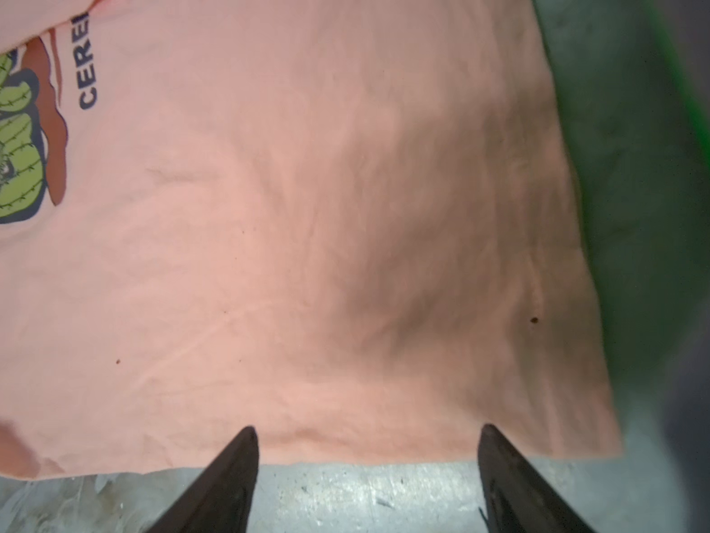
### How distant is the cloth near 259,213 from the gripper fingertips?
4.3 in

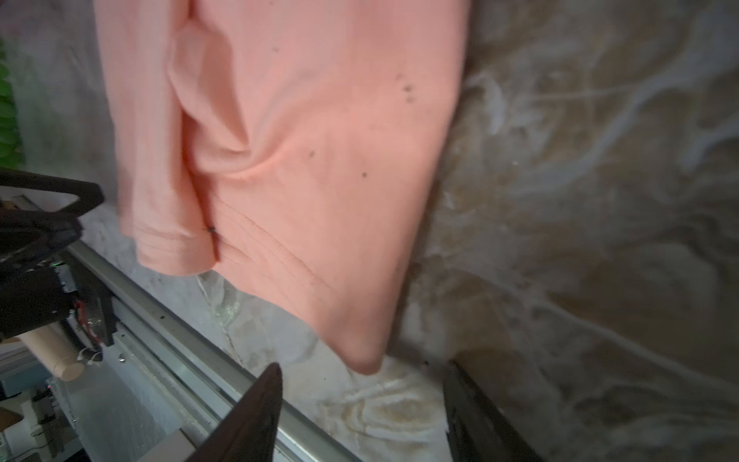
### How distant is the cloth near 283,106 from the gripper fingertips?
3.8 in

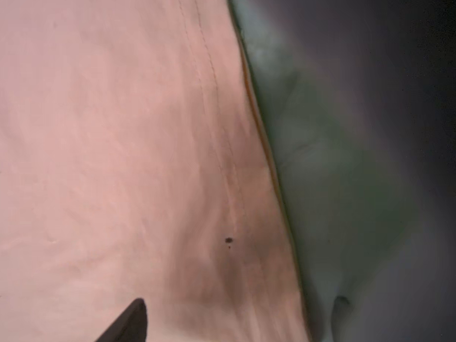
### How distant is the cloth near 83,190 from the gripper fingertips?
3.5 in

